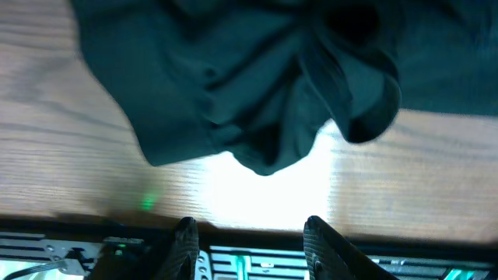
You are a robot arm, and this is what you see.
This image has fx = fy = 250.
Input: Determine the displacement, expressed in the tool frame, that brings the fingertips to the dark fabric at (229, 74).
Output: Left: 1.6 cm, up: 3.3 cm, forward: 12.4 cm.
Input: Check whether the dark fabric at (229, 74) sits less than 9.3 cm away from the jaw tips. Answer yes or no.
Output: No.
